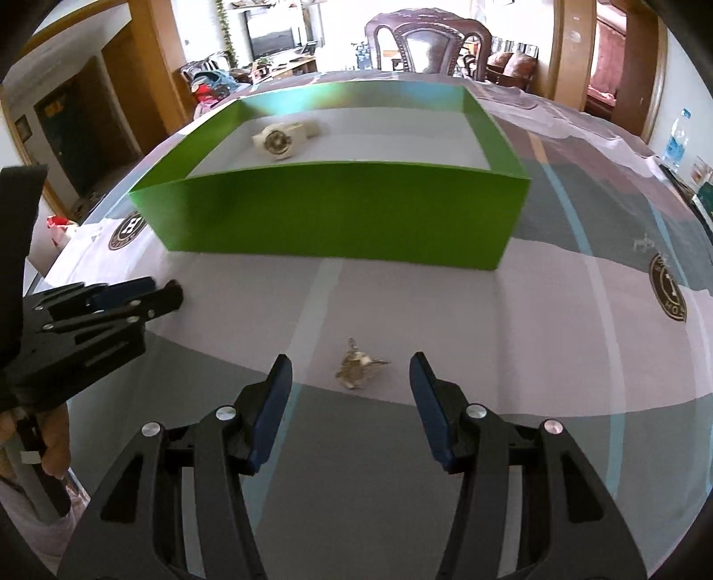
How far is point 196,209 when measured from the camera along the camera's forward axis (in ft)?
0.53

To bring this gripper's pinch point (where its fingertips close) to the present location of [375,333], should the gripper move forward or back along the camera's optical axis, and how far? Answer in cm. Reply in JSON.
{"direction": "forward", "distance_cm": 2.3}

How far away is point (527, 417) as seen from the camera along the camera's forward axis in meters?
0.11

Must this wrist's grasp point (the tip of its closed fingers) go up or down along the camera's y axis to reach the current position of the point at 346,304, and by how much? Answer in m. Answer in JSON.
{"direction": "up", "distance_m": 0.028}

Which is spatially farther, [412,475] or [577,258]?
[577,258]

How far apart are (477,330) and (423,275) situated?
0.05 meters

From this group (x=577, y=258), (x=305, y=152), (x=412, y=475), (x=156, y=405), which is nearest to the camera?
(x=412, y=475)

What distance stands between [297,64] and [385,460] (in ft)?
15.97

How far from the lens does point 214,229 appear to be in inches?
7.01

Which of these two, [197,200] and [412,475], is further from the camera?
[197,200]

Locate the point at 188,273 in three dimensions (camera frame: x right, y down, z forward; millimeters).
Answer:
(-134, -13, 195)

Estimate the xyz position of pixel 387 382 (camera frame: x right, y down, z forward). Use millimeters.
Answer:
(18, 47, 135)

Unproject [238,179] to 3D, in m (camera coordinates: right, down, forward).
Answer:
(-0.065, -0.063, 0.137)

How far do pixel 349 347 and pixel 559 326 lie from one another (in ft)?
0.44

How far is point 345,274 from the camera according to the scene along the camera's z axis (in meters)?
0.18

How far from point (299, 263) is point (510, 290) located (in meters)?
0.14

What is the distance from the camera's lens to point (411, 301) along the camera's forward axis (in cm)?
16.1

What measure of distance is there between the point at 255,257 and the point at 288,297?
0.05m

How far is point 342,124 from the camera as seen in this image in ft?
0.94

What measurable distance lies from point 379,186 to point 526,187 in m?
0.08

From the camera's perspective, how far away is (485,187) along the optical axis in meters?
0.12

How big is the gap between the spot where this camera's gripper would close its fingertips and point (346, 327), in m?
0.03

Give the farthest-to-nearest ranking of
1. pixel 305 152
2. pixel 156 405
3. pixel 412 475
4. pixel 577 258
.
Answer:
pixel 305 152 → pixel 577 258 → pixel 156 405 → pixel 412 475

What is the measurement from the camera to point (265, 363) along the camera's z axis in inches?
5.81

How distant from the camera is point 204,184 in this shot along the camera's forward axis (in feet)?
0.47

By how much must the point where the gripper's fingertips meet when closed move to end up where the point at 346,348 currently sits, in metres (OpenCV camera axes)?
(-0.004, -0.005, 0.020)

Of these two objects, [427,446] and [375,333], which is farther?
[375,333]
